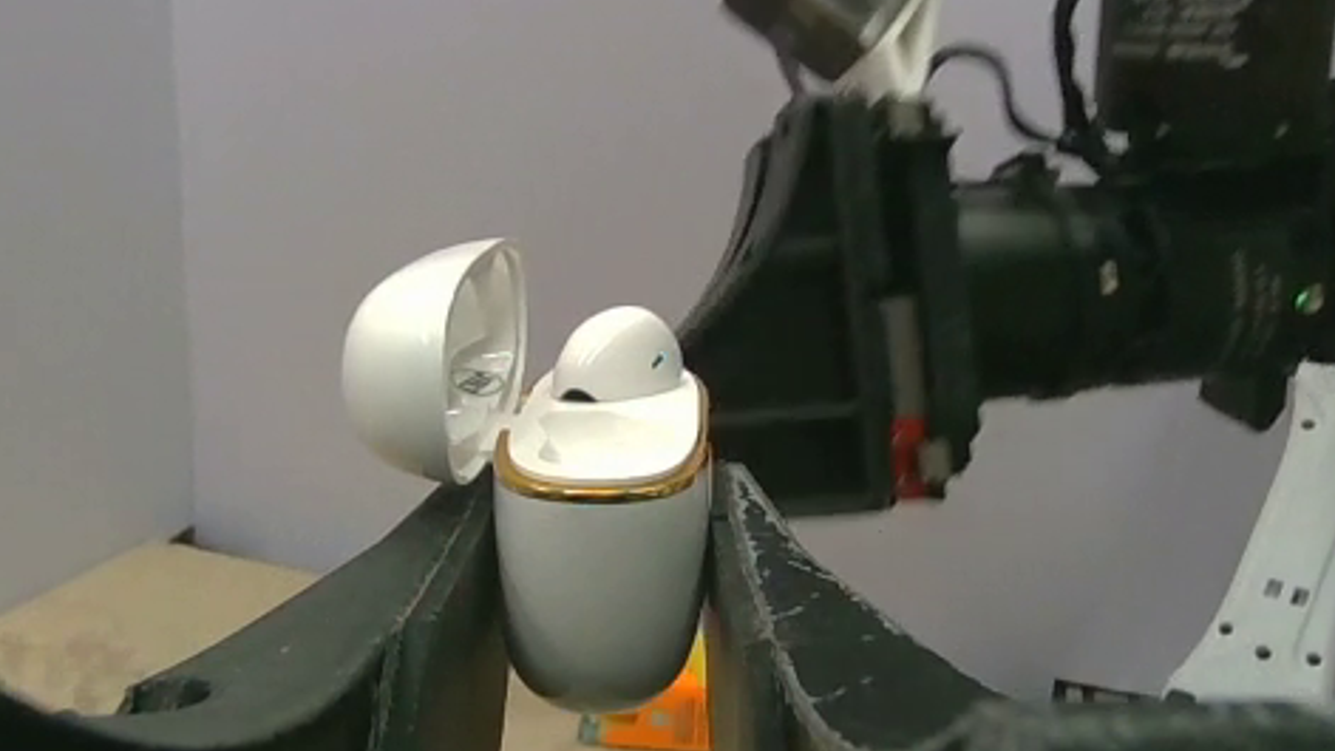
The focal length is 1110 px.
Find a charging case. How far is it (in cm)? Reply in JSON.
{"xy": [605, 483], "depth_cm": 10.9}
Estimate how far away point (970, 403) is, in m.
0.252
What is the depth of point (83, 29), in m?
0.810
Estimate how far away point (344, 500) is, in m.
0.929
